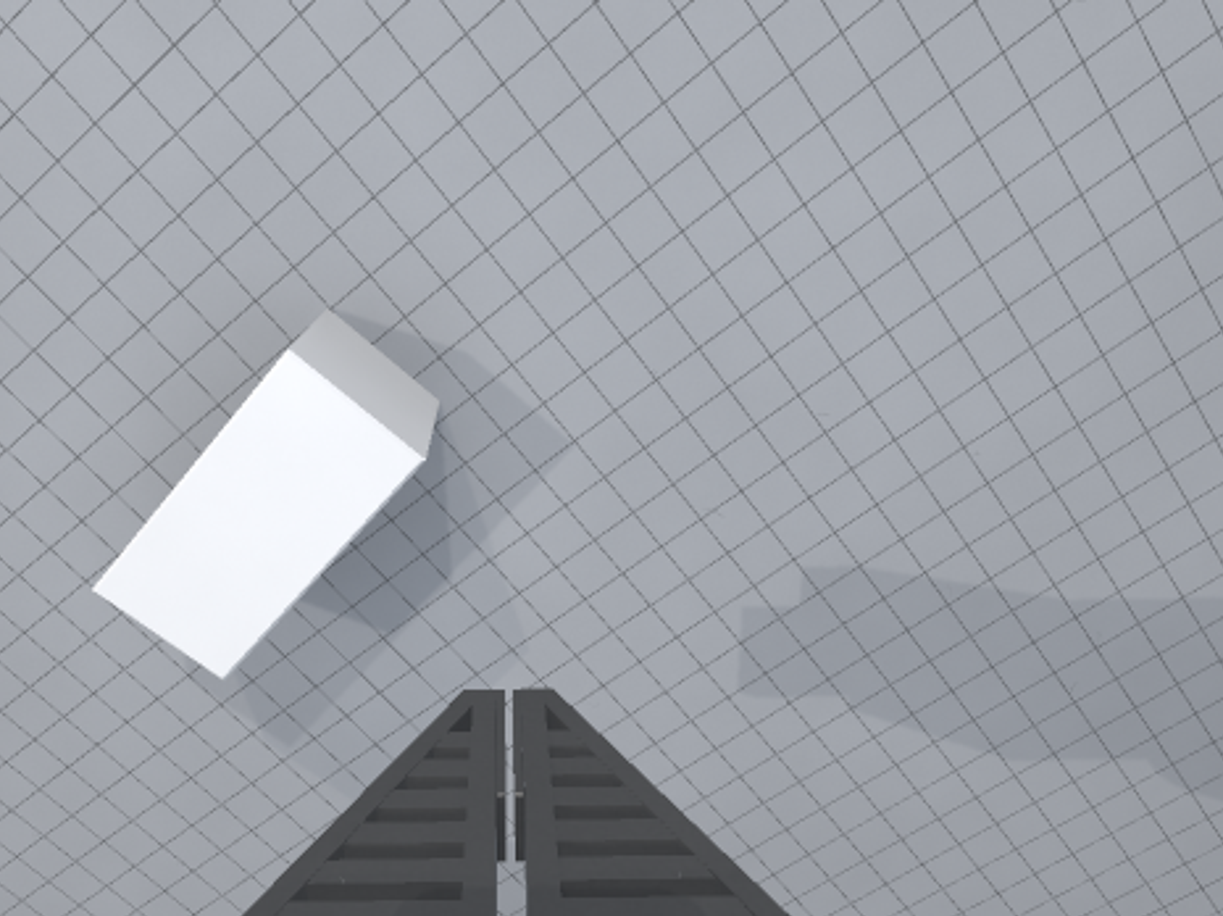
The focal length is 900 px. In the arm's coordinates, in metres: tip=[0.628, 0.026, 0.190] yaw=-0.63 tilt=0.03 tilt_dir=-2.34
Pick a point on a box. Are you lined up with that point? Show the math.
Box: at (274, 496)
Going straight down, the gripper lands at: (507, 476)
Gap right in the picture ≈ -0.045 m
Gap up in the picture ≈ 0.012 m (as if seen from straight overhead; perspective puts the point's pixel below the landing spot)
Picture right, in the arm's axes = (cos(yaw), sin(yaw)) = (cos(-0.63), sin(-0.63)) = (0.808, -0.589)
Picture up, in the arm's axes = (-sin(yaw), cos(yaw)) = (0.589, 0.808)
Move = gap right × picture right + gap up × picture up = -0.045 × (0.808, -0.589) + 0.012 × (0.589, 0.808) = (-0.029, 0.036) m
Target = tip + move = (0.628, 0.026) + (-0.029, 0.036) = (0.599, 0.062) m
Distance to move = √((-0.029)² + 0.036²) = 0.046 m
Lined up (within 0.02 m)? 0.046 ≥ 0.02, so no
